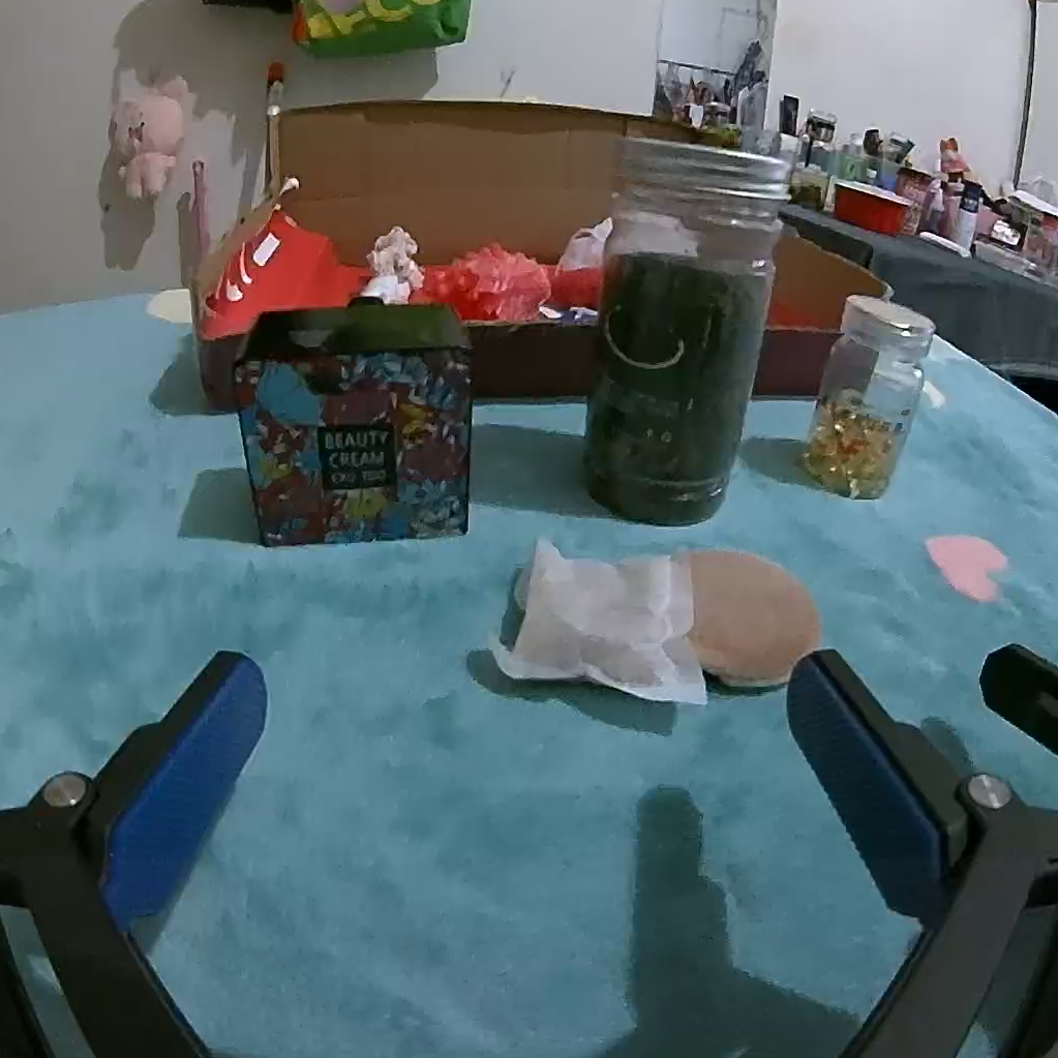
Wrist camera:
Considering true physical size, which is larger: the colourful cream box at [358, 439] or the round tan powder puff?
[1] the round tan powder puff
[2] the colourful cream box
[2]
The round tan powder puff is where the open cardboard box at [523, 201] needs to go. Does it have to move closer to the camera or farther from the camera?
[1] farther
[2] closer
[2]
What horizontal direction, left or right, takes the open cardboard box at [523, 201] to the colourful cream box at [358, 439] in this picture?
[1] right
[2] left
[2]
Measured from the camera, is the open cardboard box at [523, 201] closer or farther than the colourful cream box at [358, 439]?
[1] farther
[2] closer
[1]
Compared with the white crumpled wrapper, is the open cardboard box at [523, 201] farther from the camera or closer to it?
[1] closer
[2] farther
[2]
which direction does the round tan powder puff need to be dragged to reach the open cardboard box at [523, 201], right or left?
[1] left
[2] right
[1]
